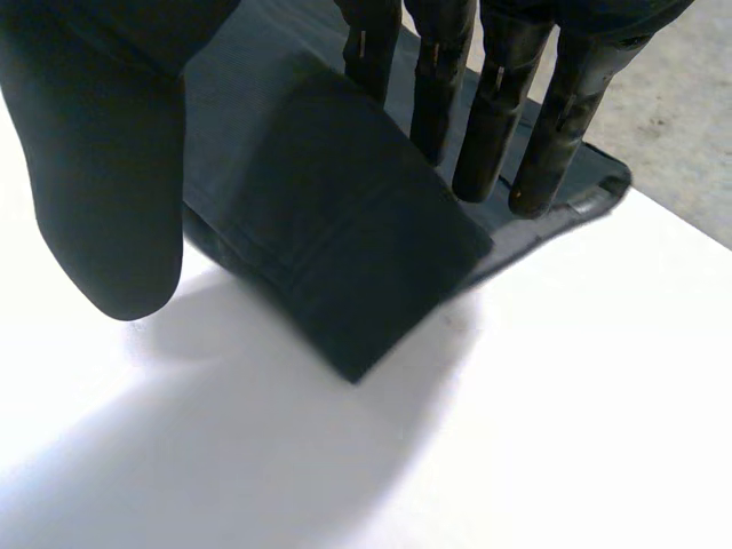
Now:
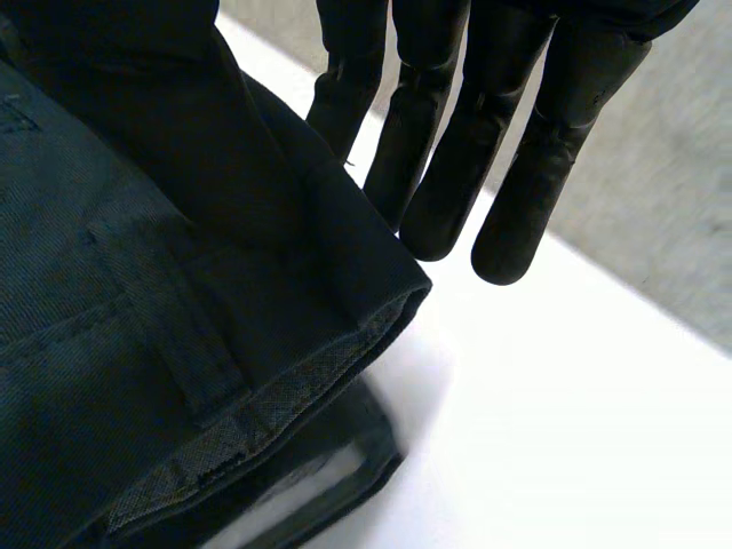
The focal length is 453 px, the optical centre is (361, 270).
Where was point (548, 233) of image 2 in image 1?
[660, 206]
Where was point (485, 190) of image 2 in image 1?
hidden
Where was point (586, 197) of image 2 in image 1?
[705, 169]
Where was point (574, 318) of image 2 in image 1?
[701, 284]
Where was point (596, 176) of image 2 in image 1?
[719, 148]
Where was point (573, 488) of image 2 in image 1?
[726, 433]
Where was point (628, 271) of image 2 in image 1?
out of view
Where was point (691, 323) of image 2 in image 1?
out of view
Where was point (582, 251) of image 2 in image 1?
[697, 223]
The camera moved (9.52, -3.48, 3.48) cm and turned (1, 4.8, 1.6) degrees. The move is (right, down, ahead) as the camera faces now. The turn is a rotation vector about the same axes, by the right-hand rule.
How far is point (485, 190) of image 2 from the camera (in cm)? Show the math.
In image 1: hidden, so can't triangulate
Depth by eye ≈ 58.4 cm
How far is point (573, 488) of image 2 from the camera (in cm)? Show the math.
In image 1: (726, 433)
Lens distortion: small
With the camera's turn undone = (726, 433) rotated by (-1, -4.8, -1.6) degrees = (673, 423)
Disparity in x = 673 - 573 = 100 px
Pixels from centre = 673 - 361 = 312 px
Depth = (focal length × move right - pixels from centre × move ahead) / disparity = (453 × 9.52 - 312 × 3.48) / 100 = (4312.56 - 1085.76) / 100 = 3226.8 / 100 = 32.3 cm
